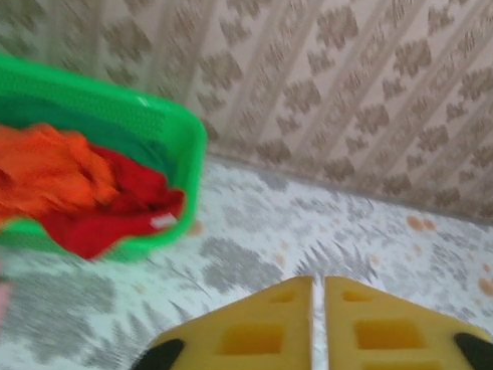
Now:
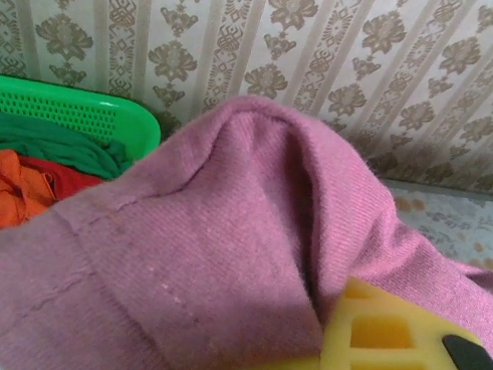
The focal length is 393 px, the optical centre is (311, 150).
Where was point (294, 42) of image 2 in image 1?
[333, 61]
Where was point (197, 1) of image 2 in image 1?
[254, 17]
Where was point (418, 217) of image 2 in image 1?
[430, 236]
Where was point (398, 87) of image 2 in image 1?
[419, 110]
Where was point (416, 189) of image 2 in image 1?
[426, 211]
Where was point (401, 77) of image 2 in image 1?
[423, 101]
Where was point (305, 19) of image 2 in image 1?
[346, 41]
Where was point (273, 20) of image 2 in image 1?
[318, 40]
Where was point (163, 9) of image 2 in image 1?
[222, 22]
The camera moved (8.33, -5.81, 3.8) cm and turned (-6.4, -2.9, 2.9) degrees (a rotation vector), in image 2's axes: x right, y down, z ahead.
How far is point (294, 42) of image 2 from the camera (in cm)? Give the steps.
In image 1: (333, 61)
Lens distortion: small
Corrected for the turn = (333, 61) rotated by (6.4, 2.9, -2.9) degrees = (348, 11)
Disparity in x = 348 - 294 = 54 px
Pixels from centre = 348 - 311 = 37 px
Depth = (focal length · move right - pixels from centre · move ahead) / disparity = (393 · 8.33 - 37 · 3.8) / 54 = (3273.69 - 140.6) / 54 = 3133.09 / 54 = 58.0 cm
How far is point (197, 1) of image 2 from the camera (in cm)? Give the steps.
In image 1: (254, 17)
Lens distortion: small
Corrected for the turn = (254, 17) rotated by (6.4, 2.9, -2.9) degrees = (264, -30)
Disparity in x = 264 - 197 = 67 px
Pixels from centre = 264 - 311 = -47 px
Depth = (focal length · move right - pixels from centre · move ahead) / disparity = (393 · 8.33 - (-47) · 3.8) / 67 = (3273.69 - (-178.6)) / 67 = 3452.29 / 67 = 51.5 cm
